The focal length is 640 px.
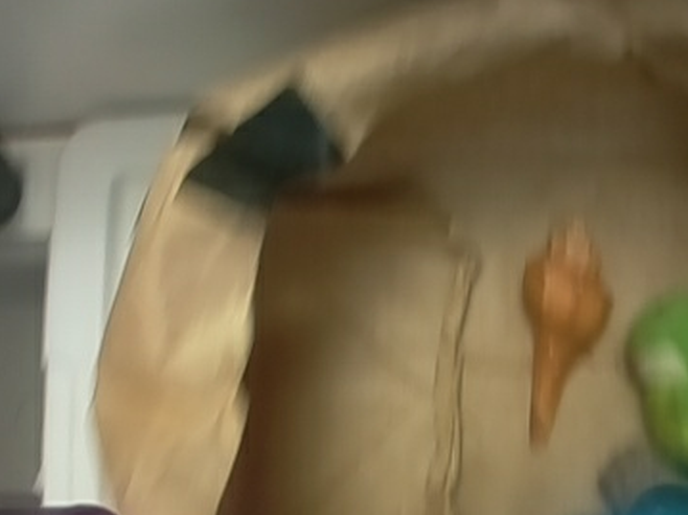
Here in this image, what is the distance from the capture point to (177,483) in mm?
127

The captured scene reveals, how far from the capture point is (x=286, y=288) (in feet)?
0.75

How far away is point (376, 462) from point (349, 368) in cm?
3.4

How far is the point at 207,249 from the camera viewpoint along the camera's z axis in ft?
0.47

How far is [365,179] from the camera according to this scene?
232 mm

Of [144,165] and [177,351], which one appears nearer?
[177,351]

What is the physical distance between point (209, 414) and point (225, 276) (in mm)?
31

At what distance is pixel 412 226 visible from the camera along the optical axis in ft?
0.76

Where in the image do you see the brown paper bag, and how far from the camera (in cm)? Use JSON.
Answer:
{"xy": [349, 200], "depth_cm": 23.3}

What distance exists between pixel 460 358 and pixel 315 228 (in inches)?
2.76

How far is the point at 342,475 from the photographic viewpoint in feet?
0.71

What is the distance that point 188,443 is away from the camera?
5.12 inches

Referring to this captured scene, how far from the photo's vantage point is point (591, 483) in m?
0.21

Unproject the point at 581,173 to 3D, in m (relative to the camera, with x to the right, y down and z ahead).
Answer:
(0.085, -0.031, 0.229)

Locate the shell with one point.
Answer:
(564, 307)

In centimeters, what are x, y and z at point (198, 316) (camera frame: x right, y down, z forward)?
(-3.2, 1.3, 13.9)

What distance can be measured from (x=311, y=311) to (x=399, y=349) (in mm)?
34
